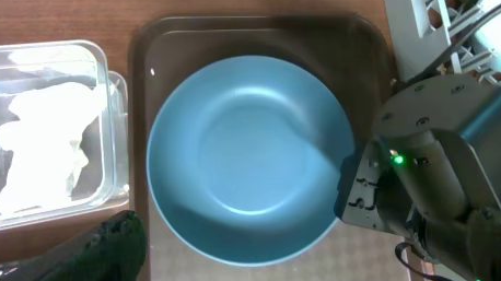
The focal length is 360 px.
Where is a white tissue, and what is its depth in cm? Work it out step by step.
Position in the image: (56, 110)
Edge pixels: (44, 207), (54, 86)
Size in the image = √((54 - 44)² + (207 - 86)²) = 121 px
True size ≈ 10.9 cm
Depth = focal length · true size / size in the image = 360 · 10.9 / 121 = 32.4 cm
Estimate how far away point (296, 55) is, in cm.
43.1
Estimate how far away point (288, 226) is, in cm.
35.0
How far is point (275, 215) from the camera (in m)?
0.362
